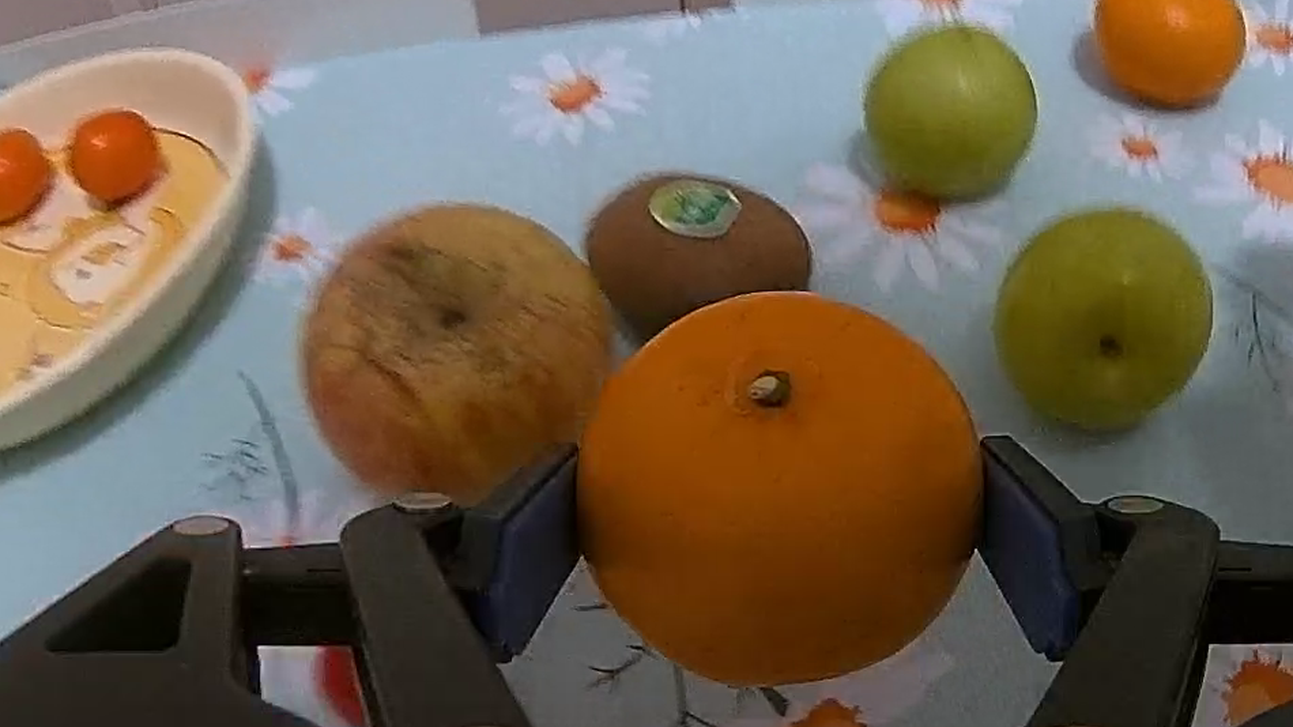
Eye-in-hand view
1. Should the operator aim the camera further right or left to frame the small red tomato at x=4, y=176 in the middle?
Left
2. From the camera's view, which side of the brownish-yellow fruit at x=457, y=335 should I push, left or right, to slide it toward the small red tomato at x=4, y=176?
Right
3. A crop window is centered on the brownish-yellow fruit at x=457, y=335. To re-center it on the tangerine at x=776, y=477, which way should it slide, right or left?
Right
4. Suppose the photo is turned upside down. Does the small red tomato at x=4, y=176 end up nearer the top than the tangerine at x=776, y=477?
No
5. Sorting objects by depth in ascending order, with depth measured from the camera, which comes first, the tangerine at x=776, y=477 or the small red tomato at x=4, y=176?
The tangerine
